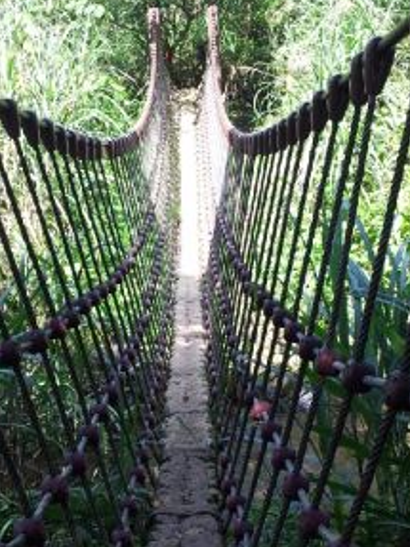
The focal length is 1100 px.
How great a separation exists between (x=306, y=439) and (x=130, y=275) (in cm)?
148

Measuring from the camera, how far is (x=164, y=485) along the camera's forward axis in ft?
7.75

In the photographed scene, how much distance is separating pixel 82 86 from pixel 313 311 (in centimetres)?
469

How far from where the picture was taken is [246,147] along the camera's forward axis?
2.59 metres

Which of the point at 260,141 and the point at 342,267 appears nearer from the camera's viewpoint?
the point at 342,267

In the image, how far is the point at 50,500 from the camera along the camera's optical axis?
4.37 ft

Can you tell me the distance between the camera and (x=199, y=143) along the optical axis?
896cm

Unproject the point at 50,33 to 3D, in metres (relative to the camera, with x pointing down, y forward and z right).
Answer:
(-1.30, 6.00, -0.84)

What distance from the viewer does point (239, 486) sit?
189 centimetres

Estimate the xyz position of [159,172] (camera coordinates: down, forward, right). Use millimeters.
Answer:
(-532, 5829, -242)

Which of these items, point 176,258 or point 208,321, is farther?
point 176,258

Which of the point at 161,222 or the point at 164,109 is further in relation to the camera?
the point at 164,109

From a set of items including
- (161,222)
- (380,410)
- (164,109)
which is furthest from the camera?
(164,109)

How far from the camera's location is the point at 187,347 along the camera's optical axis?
3.91m

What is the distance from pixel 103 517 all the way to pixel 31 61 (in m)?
3.48

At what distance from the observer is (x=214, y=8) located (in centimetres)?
1045

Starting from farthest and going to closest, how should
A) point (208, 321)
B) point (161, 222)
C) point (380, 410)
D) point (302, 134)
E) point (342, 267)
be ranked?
point (161, 222) → point (208, 321) → point (380, 410) → point (302, 134) → point (342, 267)

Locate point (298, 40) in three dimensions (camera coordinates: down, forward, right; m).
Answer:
(-1.81, 8.68, 0.72)

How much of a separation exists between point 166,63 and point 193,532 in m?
10.1

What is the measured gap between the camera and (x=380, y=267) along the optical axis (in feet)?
3.11

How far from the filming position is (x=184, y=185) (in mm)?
8331

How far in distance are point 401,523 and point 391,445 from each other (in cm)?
22

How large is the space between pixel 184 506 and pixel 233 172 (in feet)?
4.55
